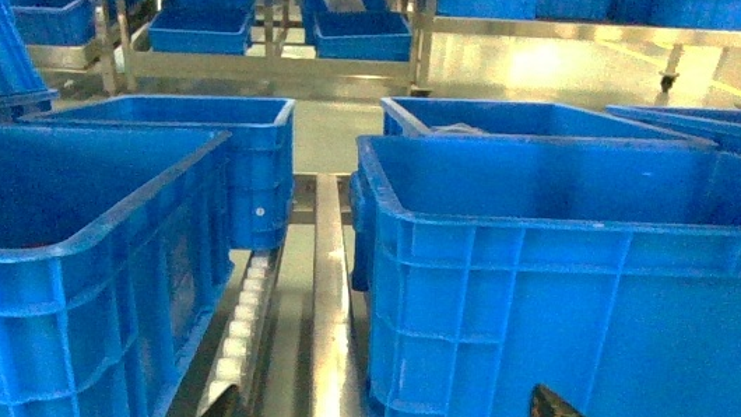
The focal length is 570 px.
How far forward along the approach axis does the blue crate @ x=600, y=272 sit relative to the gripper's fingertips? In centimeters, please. 21.2 centimeters.
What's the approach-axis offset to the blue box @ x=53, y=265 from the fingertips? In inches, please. 6.0 inches ahead.
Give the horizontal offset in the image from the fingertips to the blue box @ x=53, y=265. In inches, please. From here, 5.5 inches left.
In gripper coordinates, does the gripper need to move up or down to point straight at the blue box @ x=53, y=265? Move the gripper down.
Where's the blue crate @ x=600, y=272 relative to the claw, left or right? Right, that's it.
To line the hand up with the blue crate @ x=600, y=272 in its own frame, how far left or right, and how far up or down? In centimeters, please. It's 14.6 centimeters right and 9.3 centimeters down.
